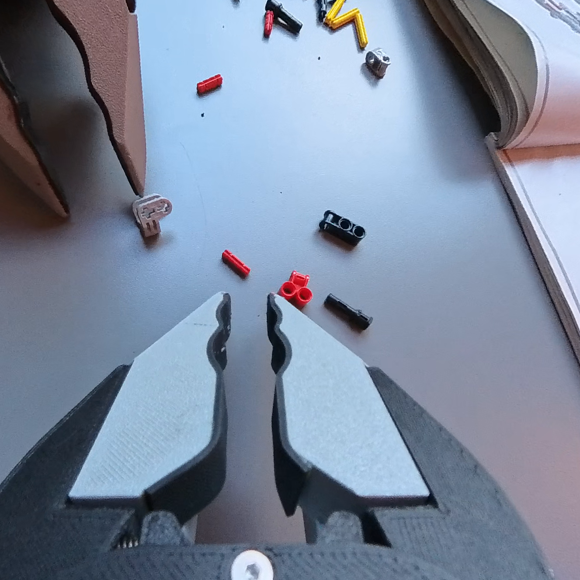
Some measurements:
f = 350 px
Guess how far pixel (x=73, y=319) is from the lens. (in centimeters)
14.1
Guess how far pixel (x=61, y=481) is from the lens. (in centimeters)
5.7
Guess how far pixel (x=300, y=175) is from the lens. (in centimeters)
20.1
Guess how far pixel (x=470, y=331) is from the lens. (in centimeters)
19.4
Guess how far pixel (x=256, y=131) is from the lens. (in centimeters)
20.3
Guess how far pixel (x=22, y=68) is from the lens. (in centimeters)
17.7
